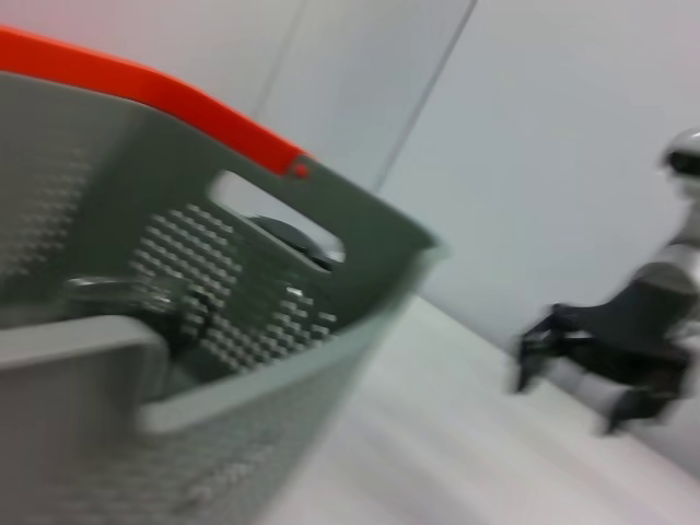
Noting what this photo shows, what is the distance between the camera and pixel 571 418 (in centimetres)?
81.3

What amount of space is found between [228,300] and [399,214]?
14.4 cm

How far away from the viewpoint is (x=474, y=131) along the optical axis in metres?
0.938

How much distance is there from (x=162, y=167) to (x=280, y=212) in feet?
1.064

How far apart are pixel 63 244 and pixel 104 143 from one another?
0.258 ft

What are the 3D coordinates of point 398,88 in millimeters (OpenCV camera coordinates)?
(73, -237, 884)

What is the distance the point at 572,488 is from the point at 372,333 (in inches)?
16.69

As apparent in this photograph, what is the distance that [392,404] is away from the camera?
0.620 meters

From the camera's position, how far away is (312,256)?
0.508 meters

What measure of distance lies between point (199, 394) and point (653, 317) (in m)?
0.322

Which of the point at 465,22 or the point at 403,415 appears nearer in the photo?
the point at 403,415

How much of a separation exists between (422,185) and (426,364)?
1.072 ft

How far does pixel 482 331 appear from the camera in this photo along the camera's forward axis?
96.5 centimetres

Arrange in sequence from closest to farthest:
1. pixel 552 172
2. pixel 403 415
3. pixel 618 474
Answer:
pixel 403 415
pixel 618 474
pixel 552 172

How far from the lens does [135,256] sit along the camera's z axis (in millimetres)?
492

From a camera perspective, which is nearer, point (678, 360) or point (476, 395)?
point (678, 360)

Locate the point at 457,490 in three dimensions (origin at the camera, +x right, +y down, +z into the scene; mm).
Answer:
(92, 180, 540)

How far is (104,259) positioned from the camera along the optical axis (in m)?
0.492

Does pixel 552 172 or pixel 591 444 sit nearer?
pixel 591 444

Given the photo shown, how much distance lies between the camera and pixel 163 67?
1.676 feet

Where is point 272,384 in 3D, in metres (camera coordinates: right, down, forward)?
(-0.025, 0.042, 0.237)

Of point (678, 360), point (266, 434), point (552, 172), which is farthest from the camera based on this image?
point (552, 172)

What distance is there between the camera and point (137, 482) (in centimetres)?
20.2
